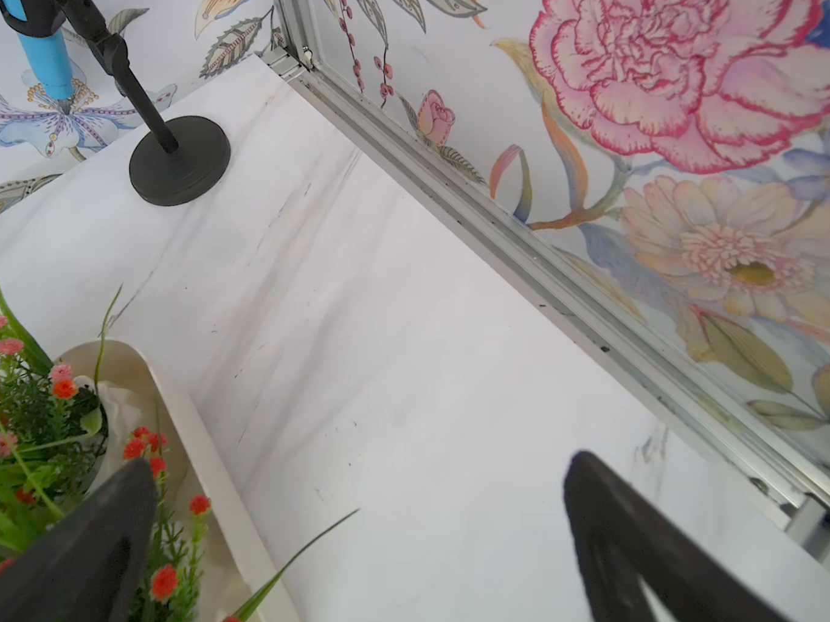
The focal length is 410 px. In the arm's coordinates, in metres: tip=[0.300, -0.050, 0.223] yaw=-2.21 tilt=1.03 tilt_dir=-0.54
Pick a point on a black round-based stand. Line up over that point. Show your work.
Black round-based stand: at (174, 177)
Spot straight below the gripper: (408, 518)
Gap right in the image ≈ -0.225 m
Gap up in the image ≈ 0.284 m
Image right, in the arm's axes = (cos(yaw), sin(yaw)) = (cos(-2.21), sin(-2.21)) = (-0.597, -0.803)
Image up, in the arm's axes = (-sin(yaw), cos(yaw)) = (0.803, -0.597)
Move = gap right × image right + gap up × image up = -0.225 × (-0.597, -0.803) + 0.284 × (0.803, -0.597) = (0.362, 0.011) m
Target = tip + move = (0.300, -0.050) + (0.362, 0.011) = (0.662, -0.039) m
Distance to move = √(0.362² + 0.011²) = 0.362 m
Lined up to begin with (within 0.02 m)? 0.362 ≥ 0.02, so no
